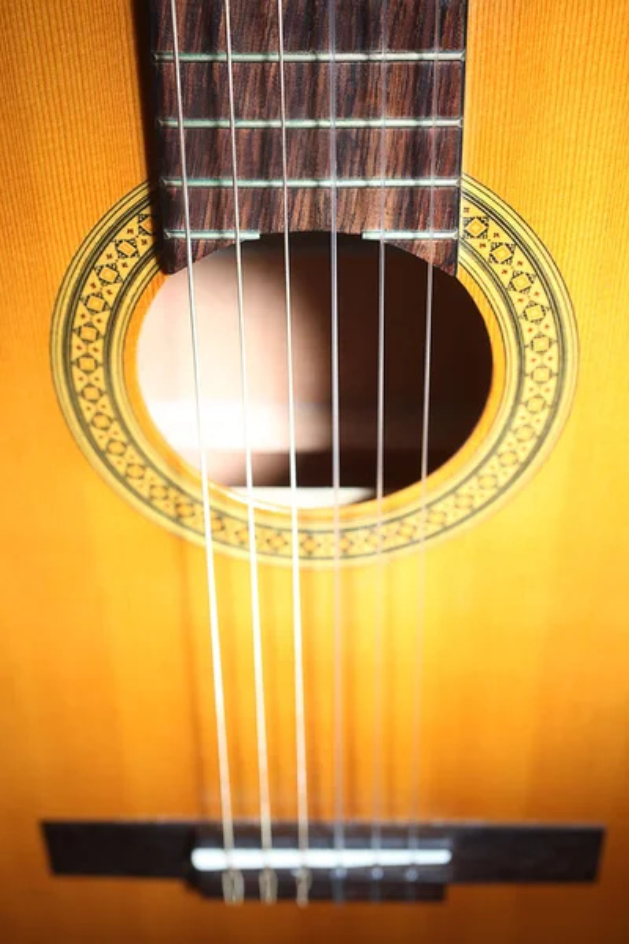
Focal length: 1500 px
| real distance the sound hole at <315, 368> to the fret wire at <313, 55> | 98 millimeters |
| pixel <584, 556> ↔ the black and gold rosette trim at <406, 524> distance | 42 millimeters |
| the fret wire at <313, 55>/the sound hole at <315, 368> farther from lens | the sound hole |
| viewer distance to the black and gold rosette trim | 342 millimeters |
